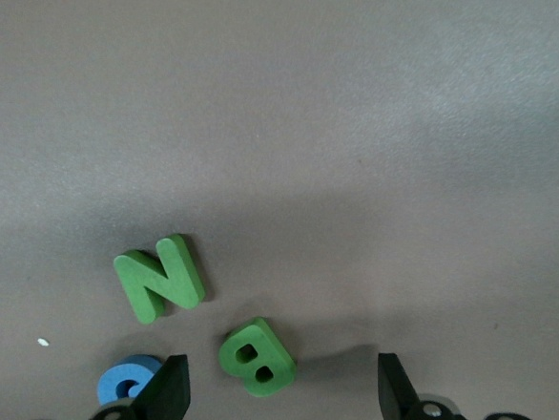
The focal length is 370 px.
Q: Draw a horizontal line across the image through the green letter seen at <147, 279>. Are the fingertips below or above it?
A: The fingertips appear below the green letter seen at <147, 279> in the image.
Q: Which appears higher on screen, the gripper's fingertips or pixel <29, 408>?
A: The gripper's fingertips are higher in the photo.
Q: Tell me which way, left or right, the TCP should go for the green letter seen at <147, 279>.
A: For the green letter seen at <147, 279>, it's left.
